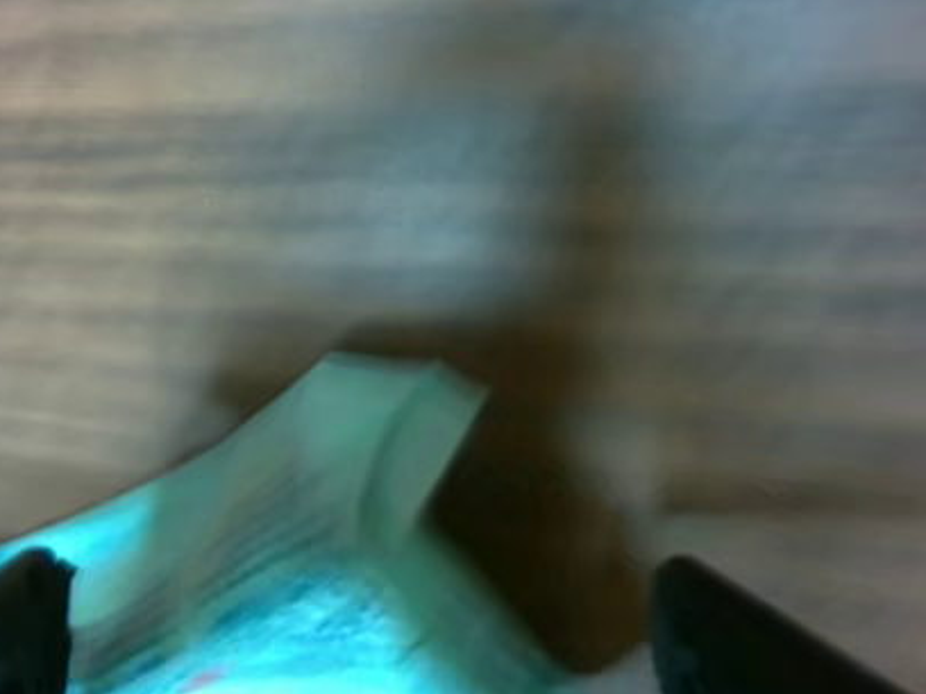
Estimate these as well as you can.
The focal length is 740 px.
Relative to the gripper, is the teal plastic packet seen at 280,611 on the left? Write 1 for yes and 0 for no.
1
